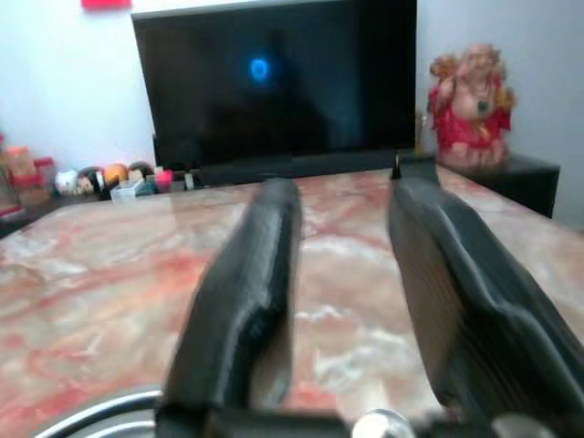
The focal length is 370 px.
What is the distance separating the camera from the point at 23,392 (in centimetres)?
28.1

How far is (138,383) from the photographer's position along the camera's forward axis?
0.275 m

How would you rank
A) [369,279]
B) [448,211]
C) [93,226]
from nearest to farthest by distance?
[448,211], [369,279], [93,226]

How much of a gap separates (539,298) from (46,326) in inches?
16.81

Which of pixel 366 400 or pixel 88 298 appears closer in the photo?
pixel 366 400

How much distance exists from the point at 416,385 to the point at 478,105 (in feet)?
4.506

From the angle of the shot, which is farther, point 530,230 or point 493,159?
point 493,159

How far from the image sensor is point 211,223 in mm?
604

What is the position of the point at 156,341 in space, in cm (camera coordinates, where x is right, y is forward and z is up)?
(-11.8, 32.1, -10.8)

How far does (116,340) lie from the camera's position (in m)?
0.329

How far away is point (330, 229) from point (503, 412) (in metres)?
0.451

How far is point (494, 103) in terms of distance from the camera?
1.364 m

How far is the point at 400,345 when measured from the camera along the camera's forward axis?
0.925 ft

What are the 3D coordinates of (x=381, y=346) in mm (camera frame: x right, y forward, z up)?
(68, 283, -99)

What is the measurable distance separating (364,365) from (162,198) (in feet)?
2.183

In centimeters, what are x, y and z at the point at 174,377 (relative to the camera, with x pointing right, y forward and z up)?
(-2.1, 6.4, -2.8)

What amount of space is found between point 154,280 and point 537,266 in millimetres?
413

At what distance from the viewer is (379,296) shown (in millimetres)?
348

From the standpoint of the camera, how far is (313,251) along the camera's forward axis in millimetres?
459

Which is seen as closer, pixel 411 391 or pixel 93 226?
pixel 411 391

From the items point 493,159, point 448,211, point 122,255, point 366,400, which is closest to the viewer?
point 448,211

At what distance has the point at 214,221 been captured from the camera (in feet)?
2.010

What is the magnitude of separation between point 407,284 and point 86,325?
14.42 inches
